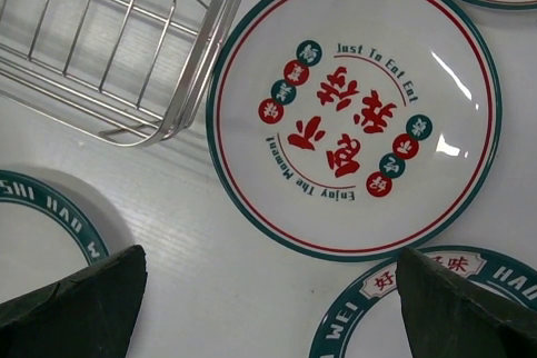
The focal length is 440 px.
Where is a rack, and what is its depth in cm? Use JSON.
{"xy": [91, 32], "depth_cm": 33.1}
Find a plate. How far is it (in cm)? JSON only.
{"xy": [354, 107], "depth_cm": 31.5}
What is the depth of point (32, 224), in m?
0.34
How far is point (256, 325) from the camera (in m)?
0.34
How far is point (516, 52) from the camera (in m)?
0.31
